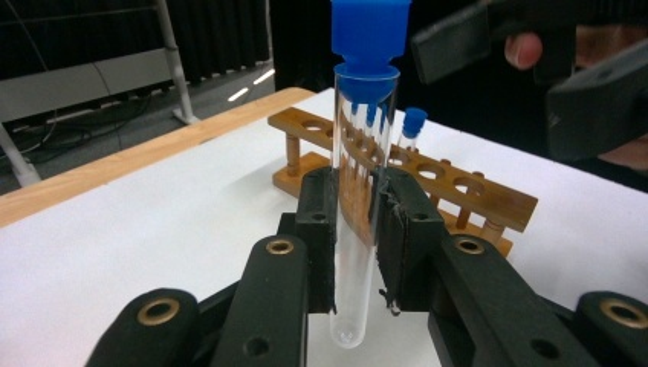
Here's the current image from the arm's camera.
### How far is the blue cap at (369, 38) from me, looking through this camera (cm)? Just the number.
5.9

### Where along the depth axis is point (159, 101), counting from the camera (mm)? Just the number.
2039

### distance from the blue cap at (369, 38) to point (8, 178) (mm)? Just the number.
1916

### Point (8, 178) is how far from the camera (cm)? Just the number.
141.0

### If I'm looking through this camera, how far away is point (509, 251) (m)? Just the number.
0.304

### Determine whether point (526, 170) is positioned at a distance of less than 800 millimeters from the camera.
Yes

